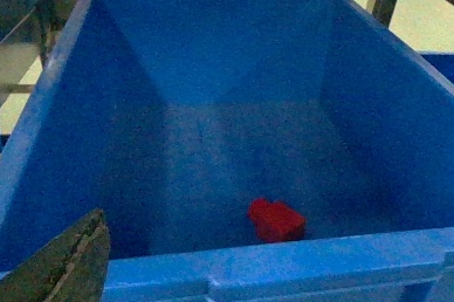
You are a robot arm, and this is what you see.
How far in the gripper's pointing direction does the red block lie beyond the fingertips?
10.8 inches
